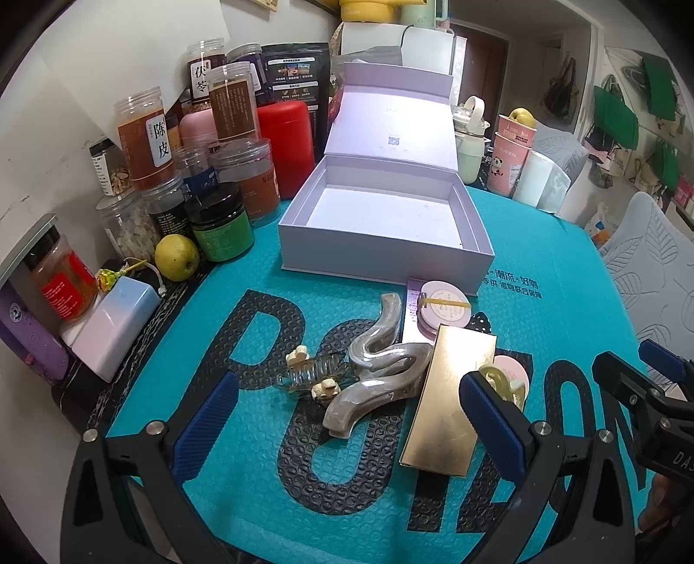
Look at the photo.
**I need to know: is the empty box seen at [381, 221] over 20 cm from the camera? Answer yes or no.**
Yes

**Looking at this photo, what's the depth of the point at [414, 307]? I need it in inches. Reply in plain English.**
The z-distance from the camera to the point at [414, 307] is 9.4 in.

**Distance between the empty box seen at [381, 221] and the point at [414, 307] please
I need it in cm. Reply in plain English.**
A string stretched from the empty box seen at [381, 221] to the point at [414, 307] would measure 16.4 cm.

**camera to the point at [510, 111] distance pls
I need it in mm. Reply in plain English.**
Looking through the camera, the point at [510, 111] is about 2201 mm away.

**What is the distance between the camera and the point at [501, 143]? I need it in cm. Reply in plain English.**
The z-distance from the camera to the point at [501, 143] is 40.9 cm.

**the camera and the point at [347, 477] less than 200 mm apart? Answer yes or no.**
Yes

